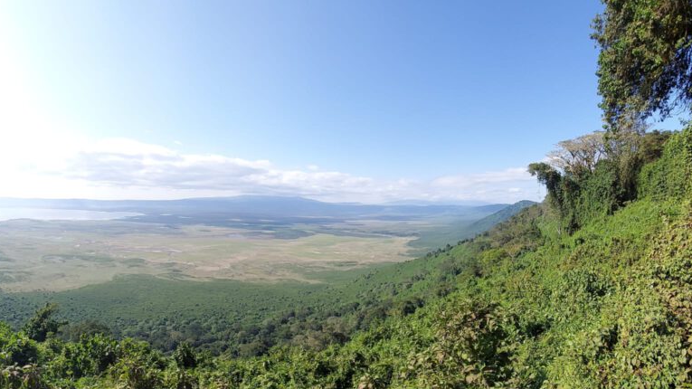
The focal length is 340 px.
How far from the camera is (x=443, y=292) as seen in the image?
31.4 metres

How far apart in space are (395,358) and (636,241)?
9.96m

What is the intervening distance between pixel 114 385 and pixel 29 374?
4.85m

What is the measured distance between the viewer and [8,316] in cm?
5165

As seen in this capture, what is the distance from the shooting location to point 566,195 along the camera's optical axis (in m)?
28.0

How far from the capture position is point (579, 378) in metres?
6.00

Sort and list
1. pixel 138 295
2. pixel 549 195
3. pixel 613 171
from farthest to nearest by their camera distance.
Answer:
pixel 138 295 > pixel 549 195 > pixel 613 171

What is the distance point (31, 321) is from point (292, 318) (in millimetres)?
33625

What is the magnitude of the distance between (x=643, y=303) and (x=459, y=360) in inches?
129

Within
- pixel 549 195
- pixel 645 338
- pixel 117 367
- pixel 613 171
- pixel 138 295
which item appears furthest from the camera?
pixel 138 295

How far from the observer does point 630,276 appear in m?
9.93

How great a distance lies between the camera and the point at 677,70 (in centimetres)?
1447

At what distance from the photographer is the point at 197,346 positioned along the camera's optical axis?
4341cm

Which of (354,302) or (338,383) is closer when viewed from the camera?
(338,383)

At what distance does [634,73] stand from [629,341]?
584 inches

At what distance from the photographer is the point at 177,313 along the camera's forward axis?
62207 millimetres

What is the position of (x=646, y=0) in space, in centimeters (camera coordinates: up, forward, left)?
(705, 1335, -1066)

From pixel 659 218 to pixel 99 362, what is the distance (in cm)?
2652

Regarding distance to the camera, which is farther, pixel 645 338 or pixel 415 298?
pixel 415 298

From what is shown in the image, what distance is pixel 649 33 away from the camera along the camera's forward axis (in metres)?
13.5

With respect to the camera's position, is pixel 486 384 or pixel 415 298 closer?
pixel 486 384

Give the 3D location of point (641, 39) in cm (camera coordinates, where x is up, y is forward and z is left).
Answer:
(589, 1396, -1097)

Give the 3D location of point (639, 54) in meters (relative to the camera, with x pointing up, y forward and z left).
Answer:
(5.70, 14.99, -11.70)
